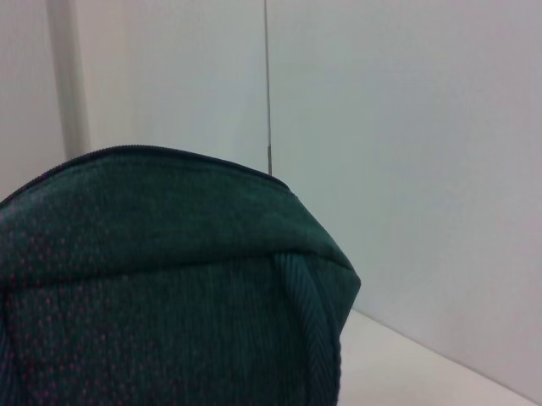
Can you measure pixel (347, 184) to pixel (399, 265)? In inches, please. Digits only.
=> 3.3
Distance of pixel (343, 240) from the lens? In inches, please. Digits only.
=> 18.9
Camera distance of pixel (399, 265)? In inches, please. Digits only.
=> 17.0
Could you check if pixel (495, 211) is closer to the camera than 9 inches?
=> no
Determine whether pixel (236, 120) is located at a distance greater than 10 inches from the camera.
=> yes
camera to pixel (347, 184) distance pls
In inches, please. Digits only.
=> 17.9
